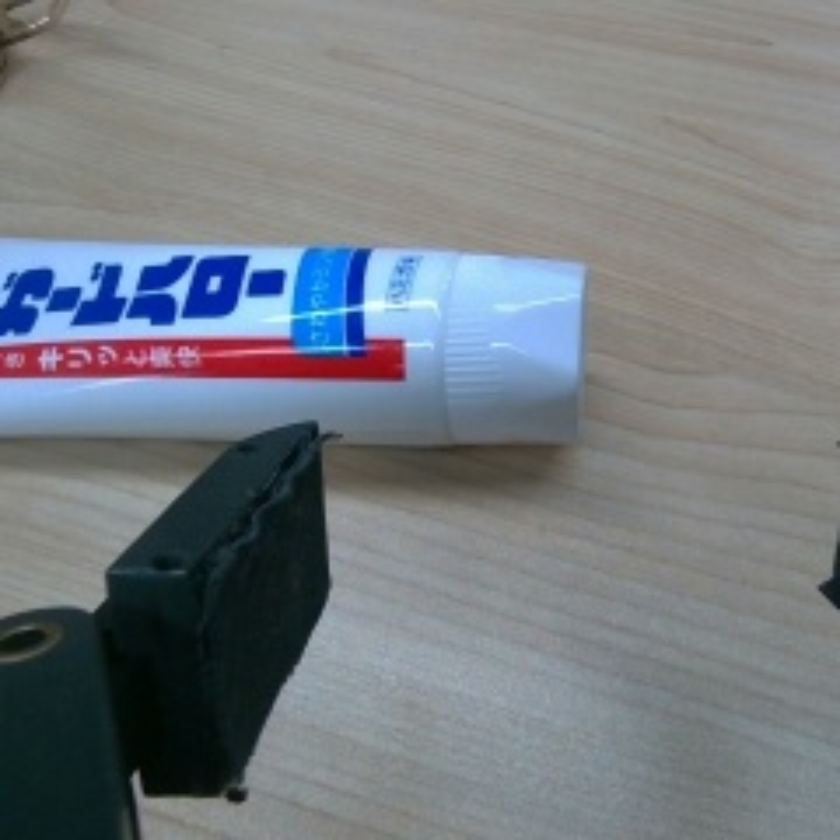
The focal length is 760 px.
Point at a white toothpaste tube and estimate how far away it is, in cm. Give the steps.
Position in the image: (92, 341)
Opposite edges: (217, 246), (217, 439)
Size in pixels = 439 - 246 = 193 px
Actual size ≈ 4.0 cm
Distance = focal length × actual size / size in pixels = 760 × 4.0 / 193 = 15.8 cm
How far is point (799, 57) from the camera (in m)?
0.258
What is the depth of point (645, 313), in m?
0.190
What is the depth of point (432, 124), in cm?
23.4
